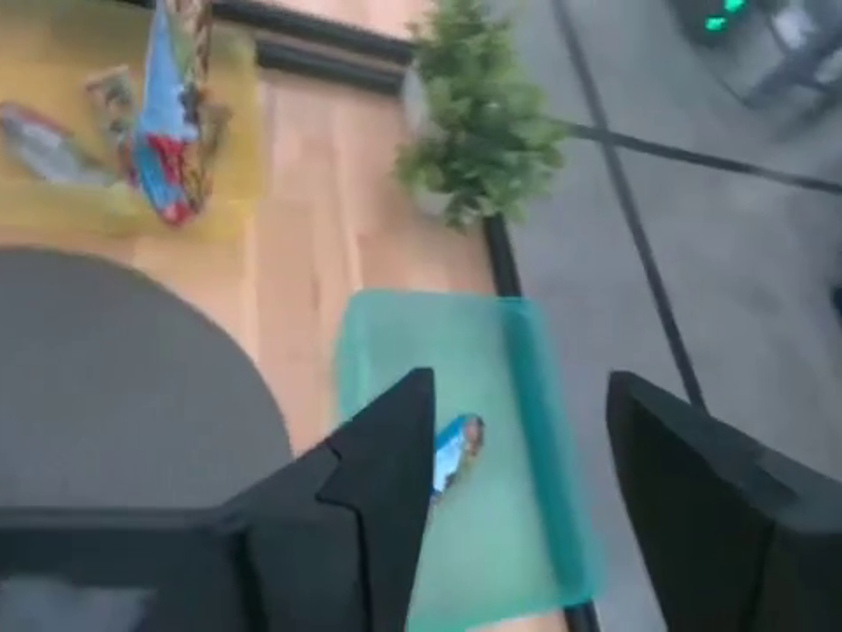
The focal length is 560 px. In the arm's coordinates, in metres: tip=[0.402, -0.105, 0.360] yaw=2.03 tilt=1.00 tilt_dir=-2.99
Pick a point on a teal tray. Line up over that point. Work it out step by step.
Teal tray: at (506, 545)
Going straight down, the gripper lands at: (251, 597)
Error right in the picture ≈ 0.201 m
Error up in the picture ≈ 0.051 m
Picture right, in the arm's axes = (cos(yaw), sin(yaw)) = (cos(2.03), sin(2.03)) = (-0.443, 0.896)
Picture up, in the arm's axes = (-sin(yaw), cos(yaw)) = (-0.896, -0.443)
Move = error right × picture right + error up × picture up = 0.201 × (-0.443, 0.896) + 0.051 × (-0.896, -0.443) = (-0.135, 0.158) m
Target = tip + move = (0.402, -0.105) + (-0.135, 0.158) = (0.267, 0.053) m
Distance to move = √((-0.135)² + 0.158²) = 0.208 m
Already lined up (within 0.02 m)? 0.208 ≥ 0.02, so no
